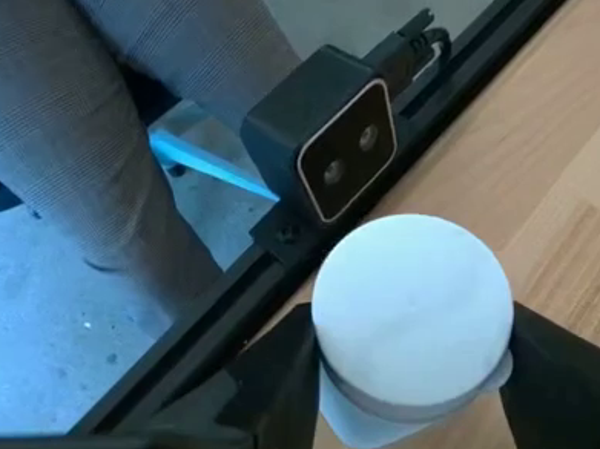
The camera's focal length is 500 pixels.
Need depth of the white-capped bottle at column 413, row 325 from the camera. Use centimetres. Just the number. 8.9
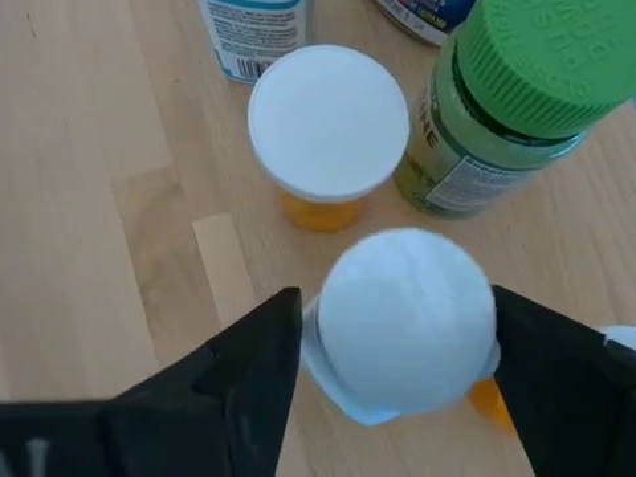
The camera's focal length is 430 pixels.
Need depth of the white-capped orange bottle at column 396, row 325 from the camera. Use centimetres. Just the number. 8.5
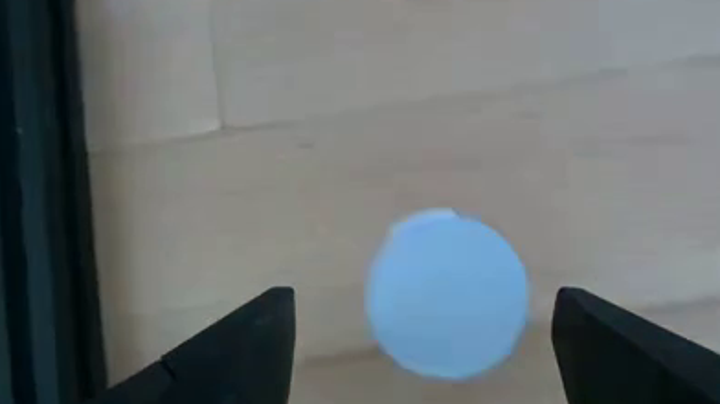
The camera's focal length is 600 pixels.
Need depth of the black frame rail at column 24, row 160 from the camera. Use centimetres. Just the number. 17.0
